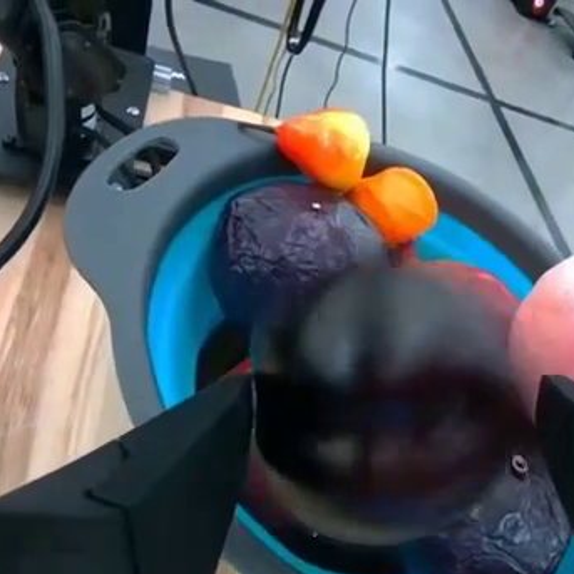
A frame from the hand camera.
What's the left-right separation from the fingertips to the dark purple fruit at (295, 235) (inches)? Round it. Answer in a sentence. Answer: Measured sideways from the fingers, the position of the dark purple fruit at (295, 235) is 1 inch to the left.
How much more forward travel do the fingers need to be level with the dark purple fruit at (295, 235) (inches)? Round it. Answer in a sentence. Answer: The approach-axis offset between the TCP and the dark purple fruit at (295, 235) is 3 inches.
